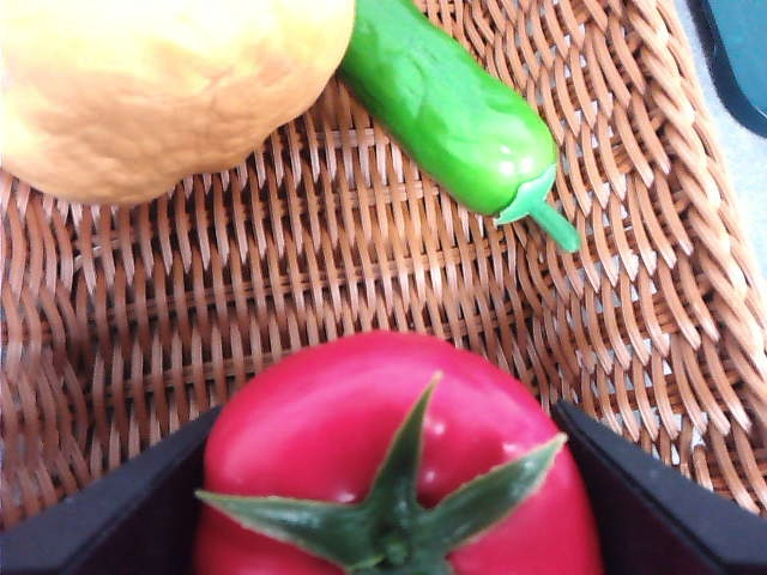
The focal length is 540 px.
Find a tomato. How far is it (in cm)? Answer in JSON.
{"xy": [307, 431], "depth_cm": 8.3}
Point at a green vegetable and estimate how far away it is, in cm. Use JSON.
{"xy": [470, 131], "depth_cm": 14.4}
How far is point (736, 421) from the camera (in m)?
0.122
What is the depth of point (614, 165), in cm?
14.1
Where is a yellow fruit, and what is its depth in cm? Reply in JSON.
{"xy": [132, 96], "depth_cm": 11.6}
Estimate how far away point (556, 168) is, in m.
0.156
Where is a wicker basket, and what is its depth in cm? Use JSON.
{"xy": [145, 310], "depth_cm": 15.5}
